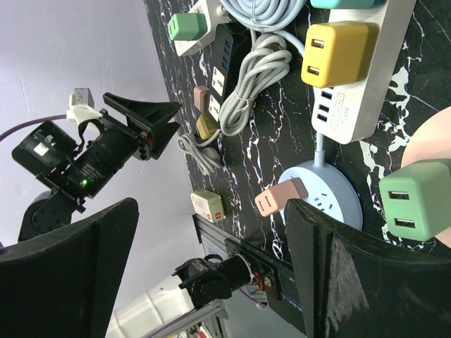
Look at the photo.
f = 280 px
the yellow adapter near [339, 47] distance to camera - 18.0 centimetres
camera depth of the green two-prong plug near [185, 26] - 38.5 centimetres
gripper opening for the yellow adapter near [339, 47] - 5.0 centimetres
